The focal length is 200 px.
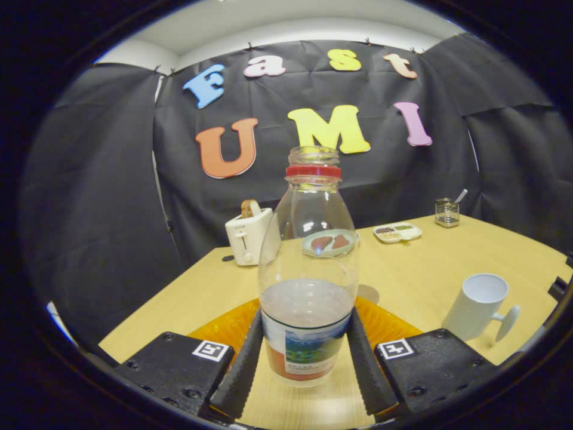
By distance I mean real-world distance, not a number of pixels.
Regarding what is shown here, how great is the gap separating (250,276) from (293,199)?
483mm

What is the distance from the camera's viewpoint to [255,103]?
0.830 m

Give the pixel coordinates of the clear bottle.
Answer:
(307, 280)

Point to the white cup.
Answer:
[480, 305]

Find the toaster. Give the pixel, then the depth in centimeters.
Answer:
(246, 235), 58.0 centimeters

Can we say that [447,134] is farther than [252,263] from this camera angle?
Yes

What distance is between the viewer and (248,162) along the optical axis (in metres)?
0.849

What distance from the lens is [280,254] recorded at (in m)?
0.098

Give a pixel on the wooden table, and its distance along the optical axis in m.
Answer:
(435, 269), 0.335 m

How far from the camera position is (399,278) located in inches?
13.80

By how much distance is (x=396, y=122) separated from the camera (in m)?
0.763

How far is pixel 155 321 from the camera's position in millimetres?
306

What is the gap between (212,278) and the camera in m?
0.531

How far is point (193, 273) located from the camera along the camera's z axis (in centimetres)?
58.9

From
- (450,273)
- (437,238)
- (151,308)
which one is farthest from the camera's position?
(437,238)

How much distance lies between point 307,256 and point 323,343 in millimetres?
64

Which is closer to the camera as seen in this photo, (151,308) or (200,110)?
(151,308)

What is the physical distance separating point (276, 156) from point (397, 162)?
22.29 inches

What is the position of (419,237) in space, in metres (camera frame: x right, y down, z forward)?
(0.441, 0.082, 0.541)

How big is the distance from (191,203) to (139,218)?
0.935 feet

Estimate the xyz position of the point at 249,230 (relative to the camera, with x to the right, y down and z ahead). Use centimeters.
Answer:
(-11.2, 5.1, 57.7)
